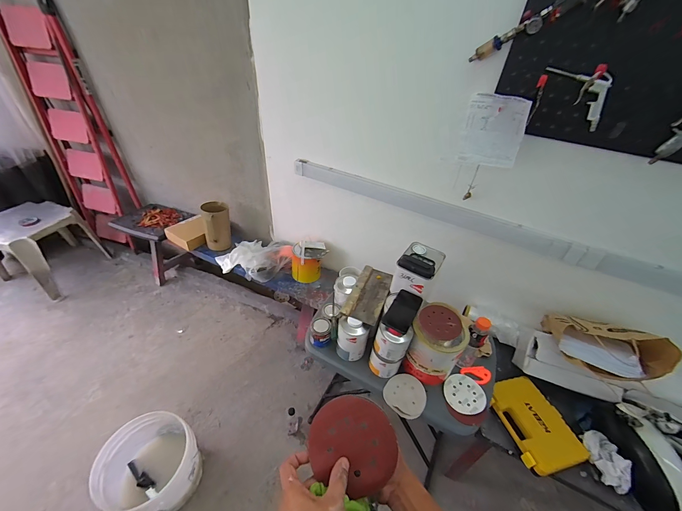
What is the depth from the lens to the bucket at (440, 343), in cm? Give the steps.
Opposite edges: (454, 309), (414, 376)
Actual span across the view ≈ 24.6 cm
Span in the image = sqrt((454 - 414)^2 + (376 - 309)^2) = 78 px
Focal length ≈ 290 px
Depth = focal length * actual span / span in the image = 290 * 24.6 / 78 = 91.5 cm
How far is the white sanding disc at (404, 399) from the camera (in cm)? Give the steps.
Opposite edges: (406, 373), (406, 419)
Actual span across the view ≈ 14.0 cm
Span in the image = 419 - 373 = 46 px
Depth = focal length * actual span / span in the image = 290 * 14.0 / 46 = 88.3 cm
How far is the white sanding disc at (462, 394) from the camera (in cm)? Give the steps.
Opposite edges: (443, 395), (486, 395)
Actual span across the view ≈ 13.1 cm
Span in the image = 486 - 443 = 43 px
Depth = focal length * actual span / span in the image = 290 * 13.1 / 43 = 88.3 cm
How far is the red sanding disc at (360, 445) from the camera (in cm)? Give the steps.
Opposite edges: (352, 395), (352, 498)
Actual span across the view ≈ 14.1 cm
Span in the image = 498 - 395 = 103 px
Depth = focal length * actual span / span in the image = 290 * 14.1 / 103 = 39.7 cm
